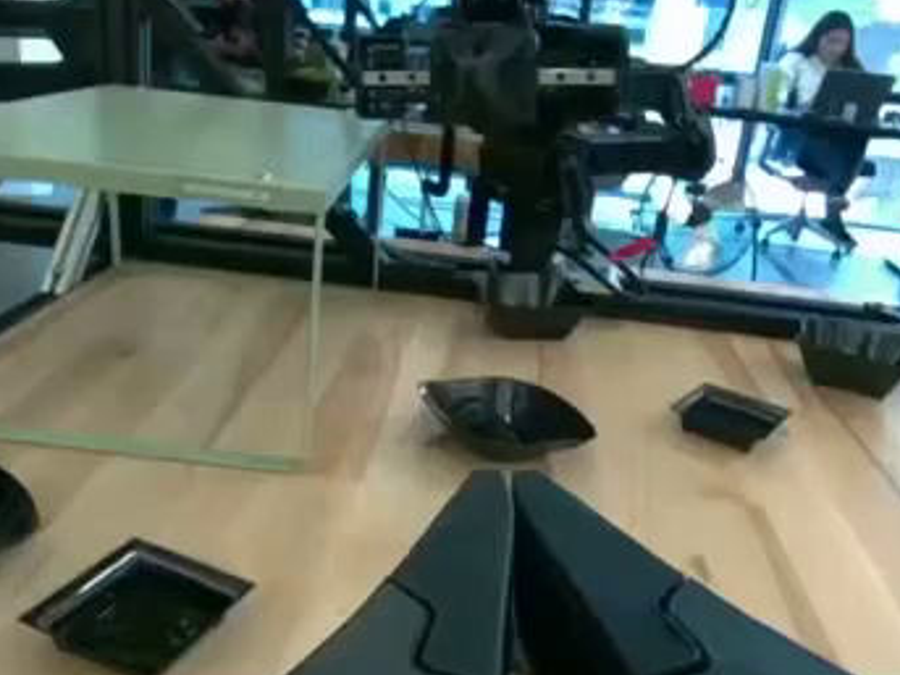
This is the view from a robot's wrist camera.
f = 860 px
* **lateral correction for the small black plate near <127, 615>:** left
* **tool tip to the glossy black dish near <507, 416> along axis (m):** 0.356
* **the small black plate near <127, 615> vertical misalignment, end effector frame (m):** 0.145 down
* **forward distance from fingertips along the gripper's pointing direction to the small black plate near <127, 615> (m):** 0.172
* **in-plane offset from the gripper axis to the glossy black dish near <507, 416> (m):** 0.024 right and 0.143 down
